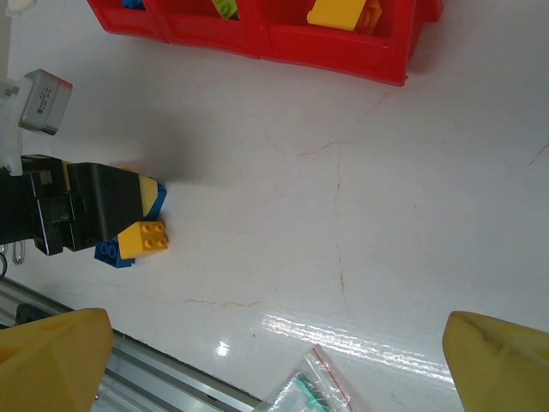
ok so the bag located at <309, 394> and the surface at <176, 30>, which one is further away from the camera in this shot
The surface at <176, 30>

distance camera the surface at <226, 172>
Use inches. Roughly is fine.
Approximately 13 inches

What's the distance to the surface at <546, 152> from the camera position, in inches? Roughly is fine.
Approximately 8 inches

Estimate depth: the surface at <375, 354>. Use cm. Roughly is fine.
Approximately 25 centimeters

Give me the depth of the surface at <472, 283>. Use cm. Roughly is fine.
Approximately 22 centimeters

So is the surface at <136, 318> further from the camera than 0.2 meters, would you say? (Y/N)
Y

